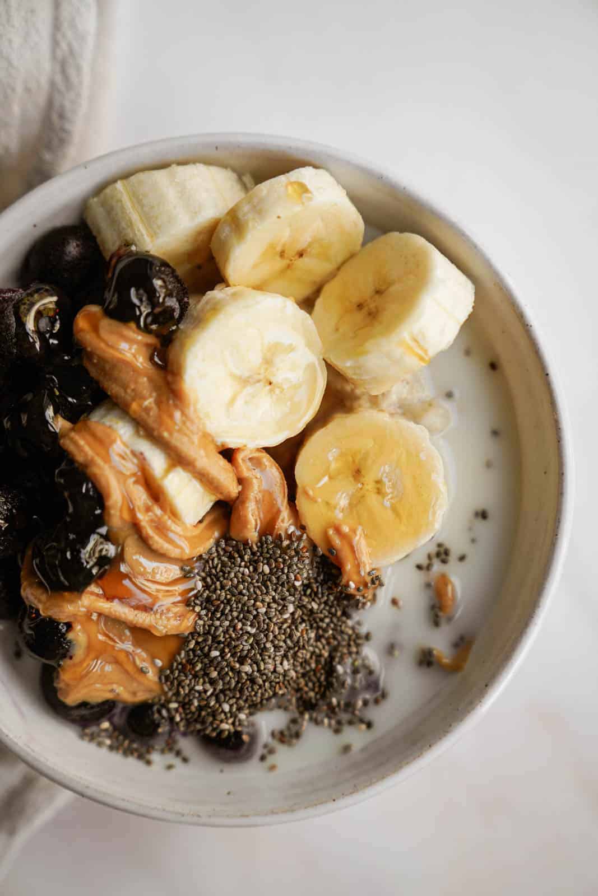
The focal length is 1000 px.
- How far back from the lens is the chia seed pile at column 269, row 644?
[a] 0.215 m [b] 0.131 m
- [a] 0.215 m
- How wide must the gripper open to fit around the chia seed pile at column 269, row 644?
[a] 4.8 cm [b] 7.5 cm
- [a] 4.8 cm
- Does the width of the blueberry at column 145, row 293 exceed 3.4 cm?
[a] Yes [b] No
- [b] No
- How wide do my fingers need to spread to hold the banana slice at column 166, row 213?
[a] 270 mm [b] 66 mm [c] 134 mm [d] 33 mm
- [d] 33 mm
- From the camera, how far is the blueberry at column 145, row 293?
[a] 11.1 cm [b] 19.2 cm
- [b] 19.2 cm
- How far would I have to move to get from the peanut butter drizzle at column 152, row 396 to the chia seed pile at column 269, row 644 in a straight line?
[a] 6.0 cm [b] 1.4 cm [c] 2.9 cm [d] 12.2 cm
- [a] 6.0 cm
